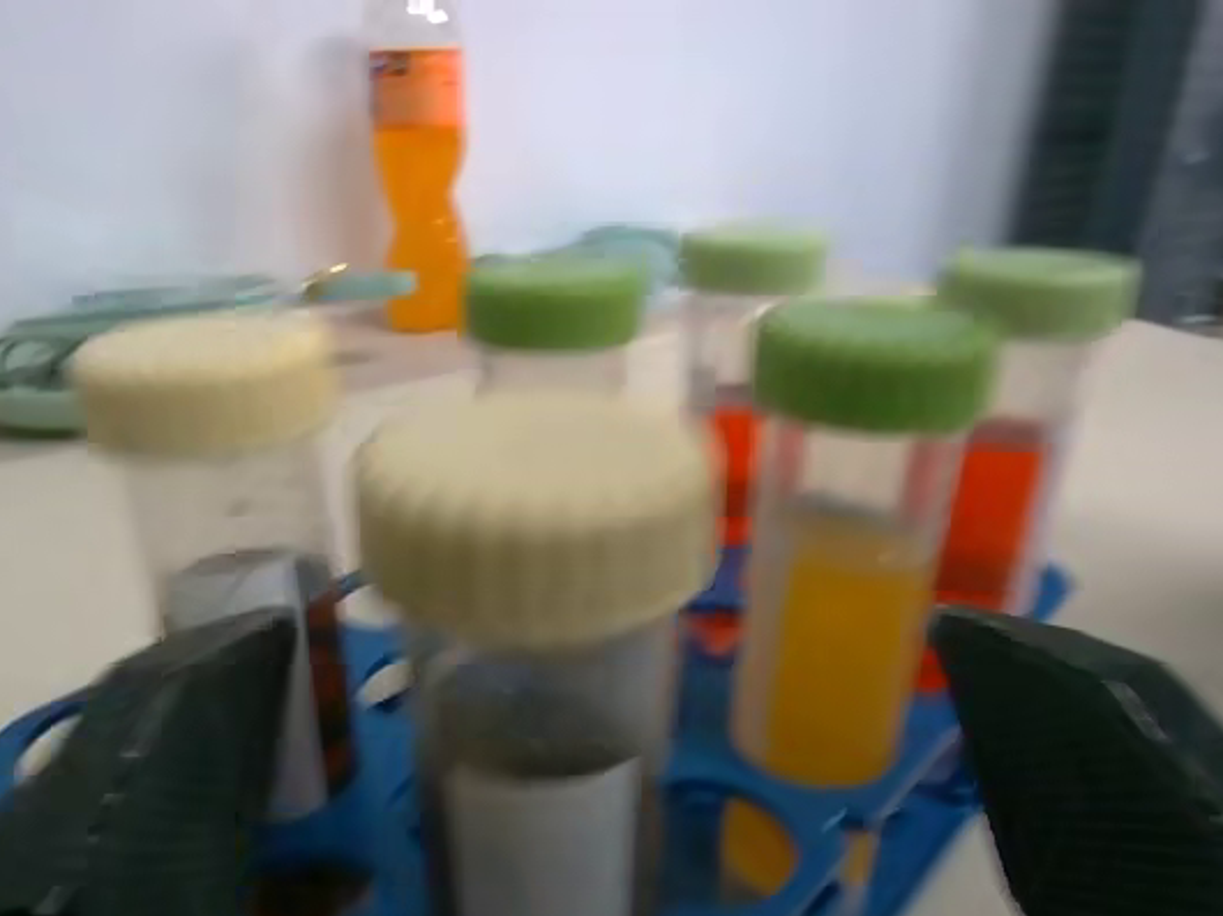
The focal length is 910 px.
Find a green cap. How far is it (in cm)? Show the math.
Pixel: (887, 368)
Edges: (757, 355), (994, 375)
Apparent size = √((994 − 757)² + (375 − 355)²) = 238 px
Actual size ≈ 3.0 cm
Depth = focal length × actual size / apparent size = 910 × 3.0 / 238 = 11.5 cm
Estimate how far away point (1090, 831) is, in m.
0.072
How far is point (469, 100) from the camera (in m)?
0.678
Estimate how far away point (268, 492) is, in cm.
12.0
